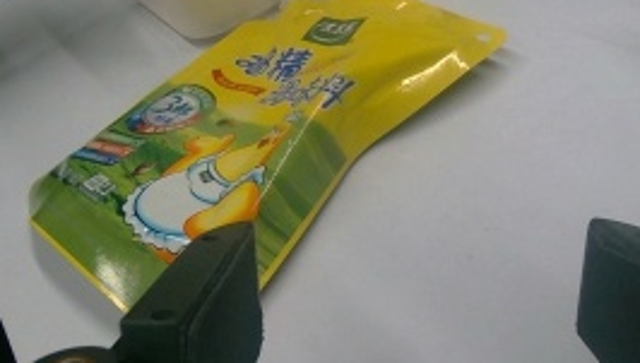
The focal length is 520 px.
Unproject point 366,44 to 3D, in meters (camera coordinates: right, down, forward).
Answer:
(0.021, -0.061, 0.236)

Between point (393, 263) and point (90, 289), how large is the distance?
0.12 m

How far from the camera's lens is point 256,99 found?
252 mm

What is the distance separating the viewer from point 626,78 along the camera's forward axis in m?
0.22

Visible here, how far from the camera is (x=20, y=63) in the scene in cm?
37.5

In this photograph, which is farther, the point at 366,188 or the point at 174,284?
the point at 366,188

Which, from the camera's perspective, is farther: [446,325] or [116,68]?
[116,68]

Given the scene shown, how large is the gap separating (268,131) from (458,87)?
0.296 ft

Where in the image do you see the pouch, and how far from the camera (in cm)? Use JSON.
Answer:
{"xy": [263, 128], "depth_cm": 22.6}

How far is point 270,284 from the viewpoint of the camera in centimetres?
18.8

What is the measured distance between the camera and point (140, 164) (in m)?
0.22

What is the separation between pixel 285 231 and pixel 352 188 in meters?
0.04

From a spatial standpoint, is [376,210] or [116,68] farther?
[116,68]

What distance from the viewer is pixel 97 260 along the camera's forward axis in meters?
0.19

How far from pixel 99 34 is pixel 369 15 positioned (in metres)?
0.21

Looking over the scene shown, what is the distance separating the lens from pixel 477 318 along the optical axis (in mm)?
157

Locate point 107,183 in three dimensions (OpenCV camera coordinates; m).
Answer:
(-0.084, 0.001, 0.217)

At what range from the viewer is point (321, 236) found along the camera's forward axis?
0.650 feet
